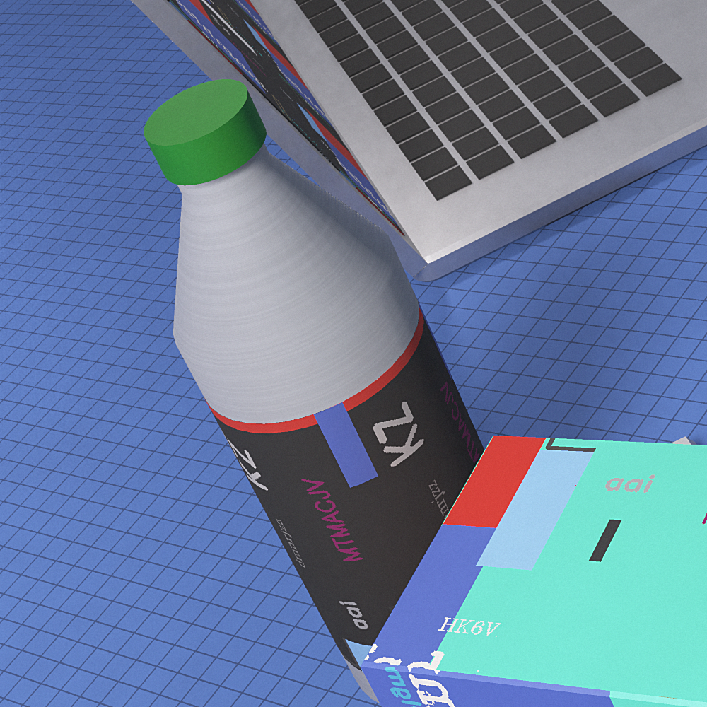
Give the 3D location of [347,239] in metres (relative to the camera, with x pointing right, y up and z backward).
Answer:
(-0.002, 0.031, -0.571)

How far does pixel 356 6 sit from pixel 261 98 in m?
0.260

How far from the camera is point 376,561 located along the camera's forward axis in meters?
0.606

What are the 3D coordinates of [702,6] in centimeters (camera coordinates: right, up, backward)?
(14.8, 14.7, -89.1)

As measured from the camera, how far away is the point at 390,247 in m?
0.585

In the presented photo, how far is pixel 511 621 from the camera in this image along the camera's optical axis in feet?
1.318

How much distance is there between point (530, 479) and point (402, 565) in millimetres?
180

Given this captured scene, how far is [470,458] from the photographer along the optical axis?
61.2 centimetres

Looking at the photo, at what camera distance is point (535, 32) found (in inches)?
36.46

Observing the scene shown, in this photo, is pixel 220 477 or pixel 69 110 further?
pixel 69 110

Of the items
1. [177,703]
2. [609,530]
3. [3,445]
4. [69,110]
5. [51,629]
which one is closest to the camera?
[609,530]

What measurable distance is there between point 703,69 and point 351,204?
16.4 centimetres

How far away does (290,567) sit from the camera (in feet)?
2.368

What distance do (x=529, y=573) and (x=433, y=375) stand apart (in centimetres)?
18.8

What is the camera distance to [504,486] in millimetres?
434

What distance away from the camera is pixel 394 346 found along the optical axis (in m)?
0.578

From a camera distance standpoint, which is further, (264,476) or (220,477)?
(220,477)
